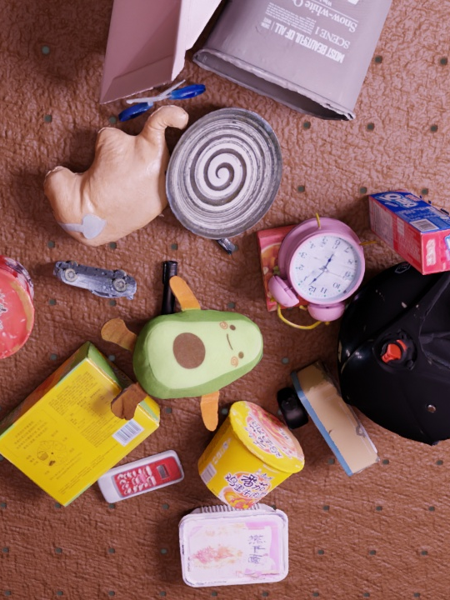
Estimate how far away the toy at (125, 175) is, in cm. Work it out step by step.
Edge pixels: (56, 221), (188, 114)
Actual span ≈ 22.9 cm
Span in pixels = √((188 − 56)² + (221 − 114)²) = 170 px
Focal length ≈ 760 px
Depth = focal length × actual span / span in pixels = 760 × 22.9 / 170 = 102.4 cm
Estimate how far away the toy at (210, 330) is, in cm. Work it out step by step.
Edge pixels: (101, 338), (263, 339)
Actual span ≈ 23.1 cm
Span in pixels = √((263 − 101)² + (339 − 338)²) = 162 px
Depth = focal length × actual span / span in pixels = 760 × 23.1 / 162 = 108.4 cm
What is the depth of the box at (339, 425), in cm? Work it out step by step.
Edge pixels: (301, 368), (366, 467)
Actual span ≈ 17.9 cm
Span in pixels = √((366 − 301)² + (467 − 368)²) = 118 px
Depth = focal length × actual span / span in pixels = 760 × 17.9 / 118 = 115.3 cm
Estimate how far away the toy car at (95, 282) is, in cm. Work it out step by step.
Edge pixels: (54, 273), (136, 287)
Actual span ≈ 12.0 cm
Span in pixels = √((136 − 54)² + (287 − 273)²) = 83 px
Depth = focal length × actual span / span in pixels = 760 × 12.0 / 83 = 109.9 cm
